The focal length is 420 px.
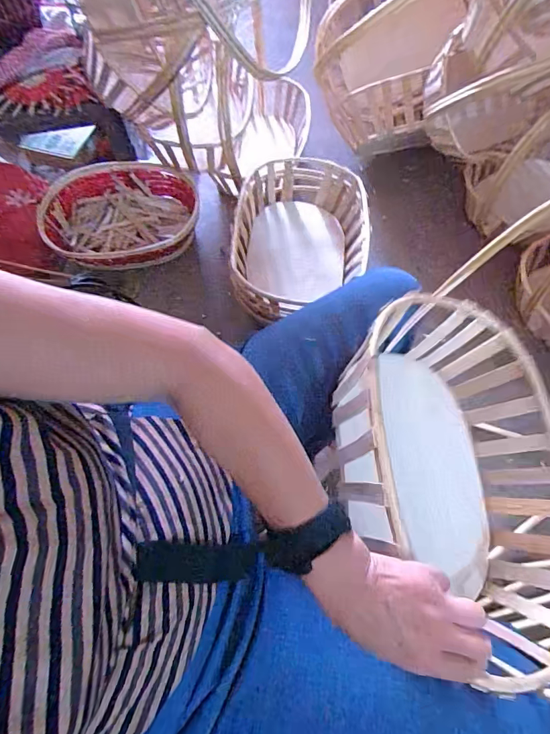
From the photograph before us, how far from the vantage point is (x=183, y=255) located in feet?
3.563

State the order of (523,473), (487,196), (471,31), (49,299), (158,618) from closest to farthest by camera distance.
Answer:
(49,299) → (158,618) → (523,473) → (471,31) → (487,196)

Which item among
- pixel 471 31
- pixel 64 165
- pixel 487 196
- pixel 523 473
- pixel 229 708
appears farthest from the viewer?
pixel 64 165

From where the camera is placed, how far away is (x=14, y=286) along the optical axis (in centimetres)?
25.2

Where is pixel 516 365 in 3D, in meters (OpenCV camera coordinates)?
(0.320, -0.002, 0.563)

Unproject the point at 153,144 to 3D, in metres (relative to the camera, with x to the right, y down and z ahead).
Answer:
(-0.292, -0.537, 1.026)

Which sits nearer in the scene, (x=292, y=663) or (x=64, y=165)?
(x=292, y=663)

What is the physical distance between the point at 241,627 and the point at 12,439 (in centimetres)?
29.9

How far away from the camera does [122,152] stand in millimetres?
1228

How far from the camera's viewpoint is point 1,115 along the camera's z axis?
940mm

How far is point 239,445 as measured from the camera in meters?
0.340

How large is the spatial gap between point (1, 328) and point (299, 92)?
1.253 m

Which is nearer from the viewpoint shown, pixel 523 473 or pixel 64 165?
pixel 523 473

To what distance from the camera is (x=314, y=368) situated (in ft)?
1.846

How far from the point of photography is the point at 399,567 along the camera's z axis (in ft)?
1.148

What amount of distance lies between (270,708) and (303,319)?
43.1 cm

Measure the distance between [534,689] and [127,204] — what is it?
121.0 centimetres

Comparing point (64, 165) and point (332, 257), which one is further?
point (64, 165)

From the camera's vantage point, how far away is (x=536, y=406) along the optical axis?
0.556 meters

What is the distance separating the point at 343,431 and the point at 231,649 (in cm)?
24.7

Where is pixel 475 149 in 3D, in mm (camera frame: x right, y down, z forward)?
(525, -569, 1111)

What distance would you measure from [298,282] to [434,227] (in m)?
0.456

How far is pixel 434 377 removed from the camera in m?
0.613
